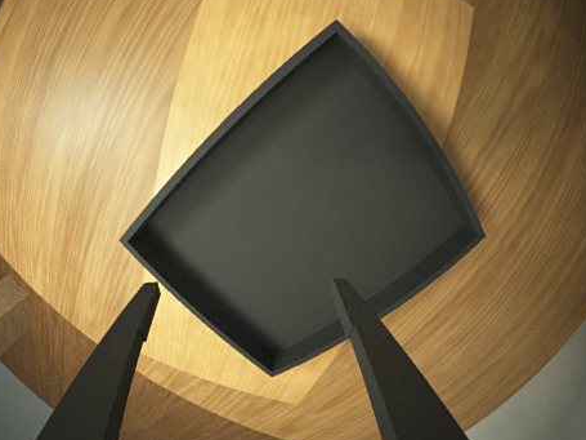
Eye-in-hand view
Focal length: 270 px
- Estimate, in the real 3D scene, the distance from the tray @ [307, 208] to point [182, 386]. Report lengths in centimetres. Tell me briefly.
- Roughly 32.3 centimetres in a straight line.
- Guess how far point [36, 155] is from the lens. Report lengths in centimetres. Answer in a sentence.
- It's roughly 21.2 centimetres from the lens.
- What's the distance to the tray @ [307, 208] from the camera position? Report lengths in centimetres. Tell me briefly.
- 22.8 centimetres.
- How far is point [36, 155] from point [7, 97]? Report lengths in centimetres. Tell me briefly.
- approx 11.2 centimetres
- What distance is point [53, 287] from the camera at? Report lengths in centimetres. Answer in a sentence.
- That's 27.7 centimetres.
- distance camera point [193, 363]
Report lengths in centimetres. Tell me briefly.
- 30.4 centimetres from the camera.
